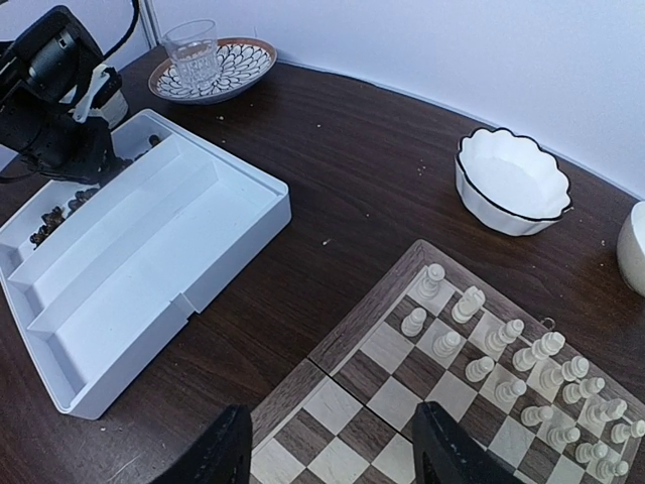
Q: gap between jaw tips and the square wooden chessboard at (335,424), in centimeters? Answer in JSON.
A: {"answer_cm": 14}
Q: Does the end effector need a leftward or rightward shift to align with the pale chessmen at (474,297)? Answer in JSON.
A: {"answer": "right"}
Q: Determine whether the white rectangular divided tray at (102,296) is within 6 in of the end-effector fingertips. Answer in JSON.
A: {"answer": false}
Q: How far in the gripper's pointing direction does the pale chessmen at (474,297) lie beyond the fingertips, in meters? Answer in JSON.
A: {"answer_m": 0.13}
